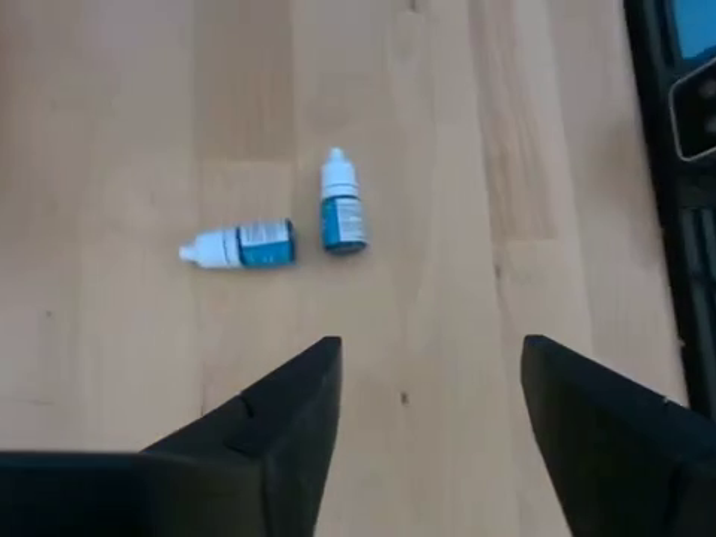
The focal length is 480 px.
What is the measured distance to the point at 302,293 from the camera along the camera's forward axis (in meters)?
0.22

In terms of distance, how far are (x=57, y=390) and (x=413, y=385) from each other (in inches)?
5.96

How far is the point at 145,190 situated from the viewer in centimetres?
22.4

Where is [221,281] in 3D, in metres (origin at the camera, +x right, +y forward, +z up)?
(-0.061, 0.220, -0.006)

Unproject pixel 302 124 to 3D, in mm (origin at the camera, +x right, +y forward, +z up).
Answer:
(-27, 241, 71)

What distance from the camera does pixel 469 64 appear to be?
0.861 feet

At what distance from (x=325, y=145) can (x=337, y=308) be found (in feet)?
0.27

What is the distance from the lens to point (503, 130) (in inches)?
10.14

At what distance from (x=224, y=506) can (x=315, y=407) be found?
0.105 ft

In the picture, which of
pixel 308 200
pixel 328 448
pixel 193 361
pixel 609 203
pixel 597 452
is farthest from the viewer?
pixel 609 203

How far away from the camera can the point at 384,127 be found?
24.7cm

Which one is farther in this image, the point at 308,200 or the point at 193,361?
the point at 308,200

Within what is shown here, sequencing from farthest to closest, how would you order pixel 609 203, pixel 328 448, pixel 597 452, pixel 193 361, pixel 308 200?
pixel 609 203, pixel 308 200, pixel 193 361, pixel 328 448, pixel 597 452

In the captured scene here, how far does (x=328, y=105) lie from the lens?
0.24m

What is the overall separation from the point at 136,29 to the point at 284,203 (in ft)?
0.37

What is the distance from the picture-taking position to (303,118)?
242 mm

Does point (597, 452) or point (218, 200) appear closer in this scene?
point (597, 452)

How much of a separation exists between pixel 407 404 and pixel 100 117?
195 millimetres

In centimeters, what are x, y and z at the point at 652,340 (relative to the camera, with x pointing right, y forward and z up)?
(15.4, 24.6, -3.8)

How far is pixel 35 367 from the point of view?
20.2cm

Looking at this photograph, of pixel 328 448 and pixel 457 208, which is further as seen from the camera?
pixel 457 208

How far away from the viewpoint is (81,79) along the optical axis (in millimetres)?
230

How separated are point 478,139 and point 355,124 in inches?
2.57
